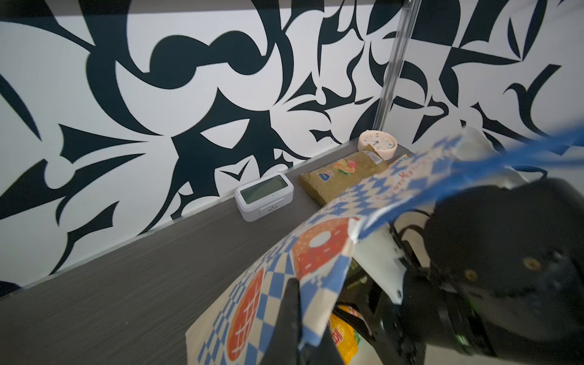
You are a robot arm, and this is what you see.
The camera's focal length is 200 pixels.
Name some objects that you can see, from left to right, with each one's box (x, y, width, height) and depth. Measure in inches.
white digital clock: [235, 172, 59, 50]; 18.8 in
brown snack package: [298, 145, 90, 61]; 19.8 in

